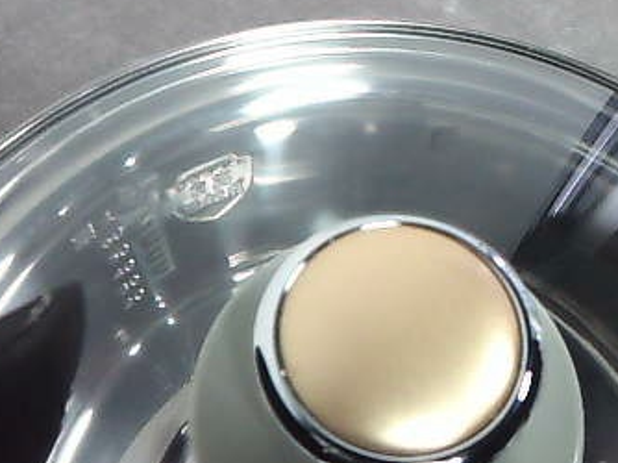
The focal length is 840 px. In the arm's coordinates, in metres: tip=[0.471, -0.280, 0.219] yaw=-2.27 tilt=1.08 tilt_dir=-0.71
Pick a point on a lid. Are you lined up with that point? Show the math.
Lid: at (185, 171)
Where the gripper would land, going straight down: (369, 331)
Gap right in the image ≈ -0.051 m
Gap up in the image ≈ 0.080 m
Image right, in the arm's axes = (cos(yaw), sin(yaw)) = (cos(-2.27), sin(-2.27)) = (-0.644, -0.765)
Image up, in the arm's axes = (-sin(yaw), cos(yaw)) = (0.765, -0.644)
Move = gap right * image right + gap up * image up = -0.051 * (-0.644, -0.765) + 0.080 * (0.765, -0.644) = (0.094, -0.013) m
Target = tip + move = (0.471, -0.280) + (0.094, -0.013) = (0.565, -0.293) m
Length of the move = sqrt(0.094^2 + (-0.013)^2) = 0.095 m
Lined up (within 0.02 m)? 0.095 >= 0.02, so no
